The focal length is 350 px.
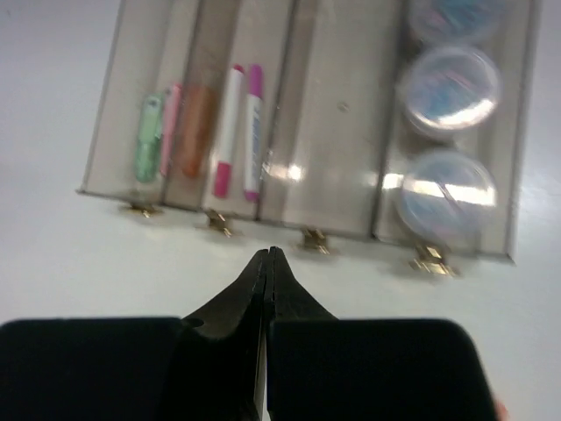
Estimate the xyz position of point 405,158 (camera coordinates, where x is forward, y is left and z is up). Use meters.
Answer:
(0.272, -0.097, 0.043)

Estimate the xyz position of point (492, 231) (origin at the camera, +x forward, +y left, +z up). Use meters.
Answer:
(0.253, -0.154, -0.014)

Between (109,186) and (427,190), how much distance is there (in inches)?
11.74

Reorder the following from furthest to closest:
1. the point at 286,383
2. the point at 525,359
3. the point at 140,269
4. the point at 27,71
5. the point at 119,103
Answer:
the point at 27,71, the point at 119,103, the point at 140,269, the point at 525,359, the point at 286,383

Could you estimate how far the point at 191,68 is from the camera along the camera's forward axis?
0.339 m

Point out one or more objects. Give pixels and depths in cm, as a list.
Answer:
- pink stick [171,132]: 31.8 cm
- green stick [147,140]: 32.5 cm
- orange-brown stick [197,132]: 31.5 cm
- containers [451,90]: 22.6 cm

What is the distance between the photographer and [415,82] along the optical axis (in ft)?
0.764

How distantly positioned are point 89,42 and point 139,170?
177 mm

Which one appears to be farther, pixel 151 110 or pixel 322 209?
pixel 151 110

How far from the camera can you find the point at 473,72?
0.730 feet

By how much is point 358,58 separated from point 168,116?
0.176 m

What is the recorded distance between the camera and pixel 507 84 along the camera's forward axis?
258 millimetres

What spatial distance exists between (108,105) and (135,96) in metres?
0.034

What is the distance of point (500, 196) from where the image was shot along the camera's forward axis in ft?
0.832

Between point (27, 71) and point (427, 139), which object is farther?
point (27, 71)

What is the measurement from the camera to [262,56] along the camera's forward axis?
0.317 meters

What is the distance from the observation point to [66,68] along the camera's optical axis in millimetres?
384

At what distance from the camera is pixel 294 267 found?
0.956 ft
